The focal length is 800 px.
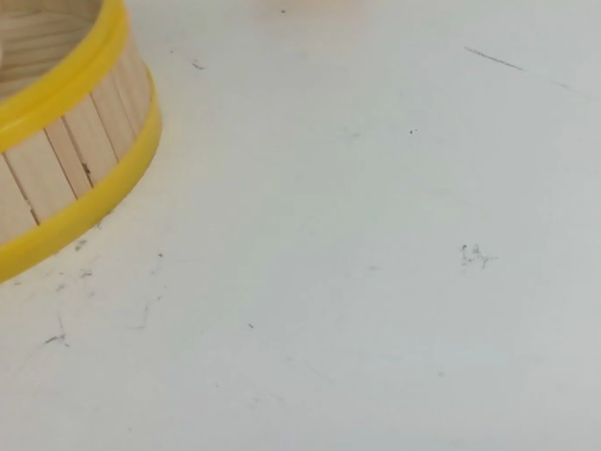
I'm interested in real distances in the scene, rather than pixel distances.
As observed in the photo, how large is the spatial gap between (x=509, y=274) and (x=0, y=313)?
200 mm

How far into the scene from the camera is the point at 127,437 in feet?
0.90

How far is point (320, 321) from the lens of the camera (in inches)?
11.77

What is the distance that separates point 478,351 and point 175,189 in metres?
0.17

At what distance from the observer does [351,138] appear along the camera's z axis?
0.39 m

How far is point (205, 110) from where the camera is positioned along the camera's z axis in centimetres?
42.5

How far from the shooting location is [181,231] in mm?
353

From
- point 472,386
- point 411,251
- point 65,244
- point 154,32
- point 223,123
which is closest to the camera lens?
point 472,386

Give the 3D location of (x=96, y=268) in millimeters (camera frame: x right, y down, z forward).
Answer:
(-83, 18, 343)

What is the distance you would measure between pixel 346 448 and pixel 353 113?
0.20 meters

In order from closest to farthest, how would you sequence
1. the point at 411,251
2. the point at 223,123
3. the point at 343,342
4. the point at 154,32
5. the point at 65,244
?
the point at 343,342 → the point at 411,251 → the point at 65,244 → the point at 223,123 → the point at 154,32

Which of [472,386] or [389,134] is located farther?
[389,134]

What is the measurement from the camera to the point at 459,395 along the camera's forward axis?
0.26 m

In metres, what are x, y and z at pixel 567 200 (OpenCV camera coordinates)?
(0.112, -0.011, 0.327)

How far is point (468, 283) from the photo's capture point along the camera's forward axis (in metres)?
0.30

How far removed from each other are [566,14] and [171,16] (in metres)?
0.24

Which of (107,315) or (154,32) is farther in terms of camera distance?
(154,32)

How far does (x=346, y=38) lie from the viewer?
46.3 cm

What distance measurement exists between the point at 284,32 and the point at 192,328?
231 millimetres

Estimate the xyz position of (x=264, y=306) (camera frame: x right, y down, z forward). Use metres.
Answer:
(-0.014, 0.031, 0.310)

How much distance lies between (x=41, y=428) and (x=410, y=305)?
5.32 inches

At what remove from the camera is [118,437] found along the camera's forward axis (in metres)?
0.28

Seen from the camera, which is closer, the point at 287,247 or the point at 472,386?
the point at 472,386
